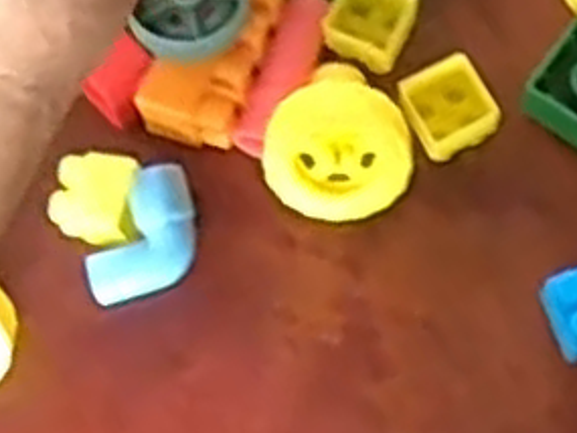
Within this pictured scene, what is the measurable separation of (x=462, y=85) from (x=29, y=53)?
0.16 meters

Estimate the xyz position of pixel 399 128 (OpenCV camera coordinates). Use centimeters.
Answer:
(3.4, -2.7, 39.3)

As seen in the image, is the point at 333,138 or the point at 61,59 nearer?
the point at 61,59

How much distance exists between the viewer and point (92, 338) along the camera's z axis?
40.7 centimetres

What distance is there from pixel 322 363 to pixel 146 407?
55 millimetres

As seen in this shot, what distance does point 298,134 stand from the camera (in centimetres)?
39.8

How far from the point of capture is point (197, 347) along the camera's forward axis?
0.41 m

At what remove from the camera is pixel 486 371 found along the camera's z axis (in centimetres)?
39.7

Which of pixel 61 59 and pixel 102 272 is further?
pixel 102 272

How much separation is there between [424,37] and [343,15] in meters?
0.03

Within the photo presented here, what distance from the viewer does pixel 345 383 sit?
40.0 centimetres

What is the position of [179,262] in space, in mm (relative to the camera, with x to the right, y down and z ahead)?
(-34, 14, 405)

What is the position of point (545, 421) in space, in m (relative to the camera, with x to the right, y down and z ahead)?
(0.076, 0.061, 0.391)

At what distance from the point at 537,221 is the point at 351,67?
7.7 centimetres

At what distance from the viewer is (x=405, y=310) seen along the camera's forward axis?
40.4 centimetres

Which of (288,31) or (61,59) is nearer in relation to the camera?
(61,59)

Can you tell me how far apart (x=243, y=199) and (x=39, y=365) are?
0.08m

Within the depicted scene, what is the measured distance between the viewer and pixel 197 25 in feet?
1.32

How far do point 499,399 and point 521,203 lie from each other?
6.3cm

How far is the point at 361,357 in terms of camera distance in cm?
40.2

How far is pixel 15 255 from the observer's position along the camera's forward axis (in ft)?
1.33
